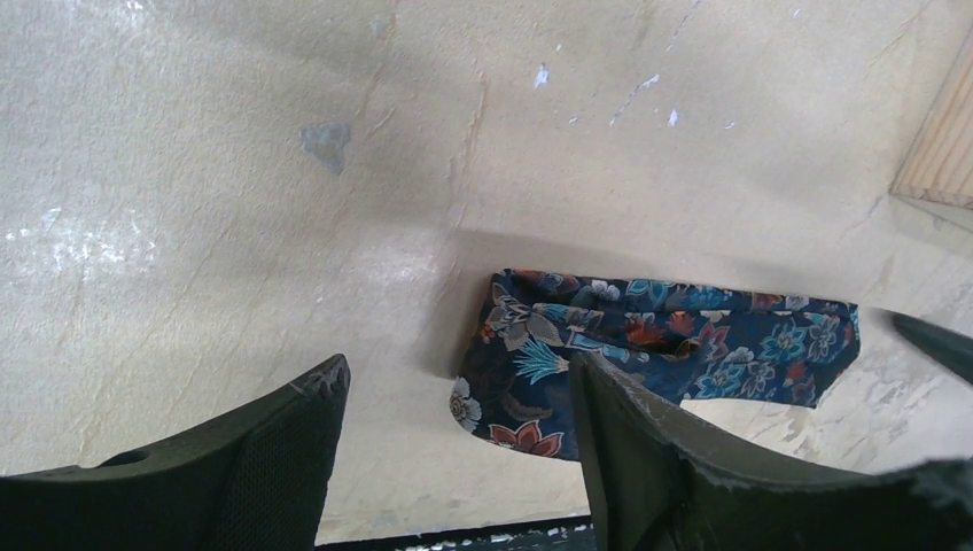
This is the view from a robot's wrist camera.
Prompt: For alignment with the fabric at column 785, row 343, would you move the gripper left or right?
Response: right

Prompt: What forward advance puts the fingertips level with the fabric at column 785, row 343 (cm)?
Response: 9.5

